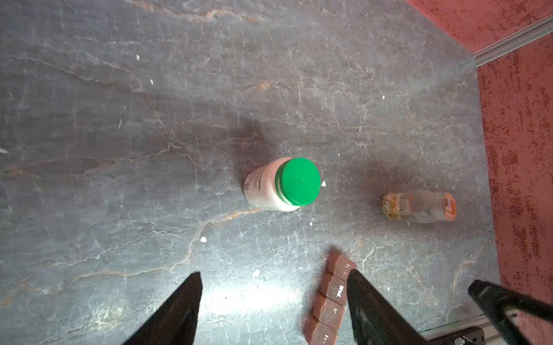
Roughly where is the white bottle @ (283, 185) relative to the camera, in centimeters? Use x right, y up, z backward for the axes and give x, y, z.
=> (0.7, -1.1, -16.2)
